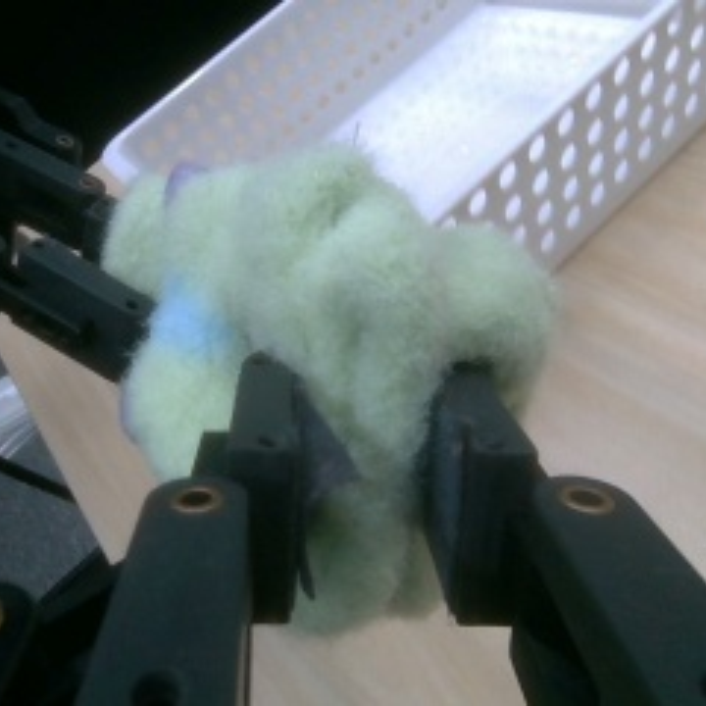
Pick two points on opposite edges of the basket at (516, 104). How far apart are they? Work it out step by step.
Actual size ~ 27.2 cm
Edge pixels: (119, 135), (689, 135)
Apparent size = 689 - 119 = 570 px
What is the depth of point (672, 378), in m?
0.23
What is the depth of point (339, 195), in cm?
8.5
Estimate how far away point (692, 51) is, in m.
0.25
